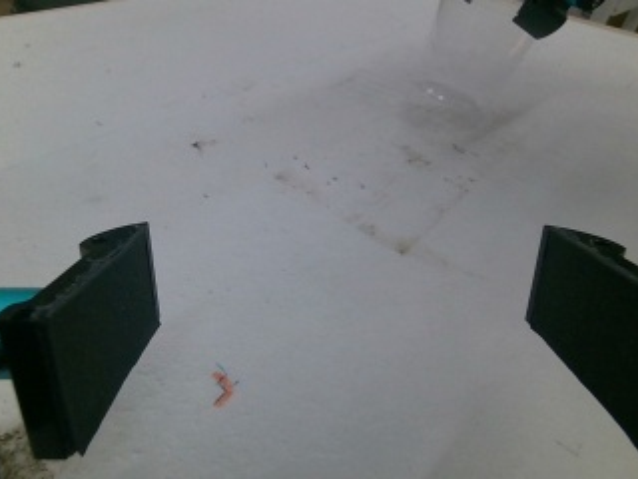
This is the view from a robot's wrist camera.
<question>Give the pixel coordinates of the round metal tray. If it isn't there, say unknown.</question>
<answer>unknown</answer>
<question>Find a small orange scrap. Give the pixel, then the depth in millimeters. If it isn't there, say unknown.</question>
<answer>(224, 390), 127 mm</answer>
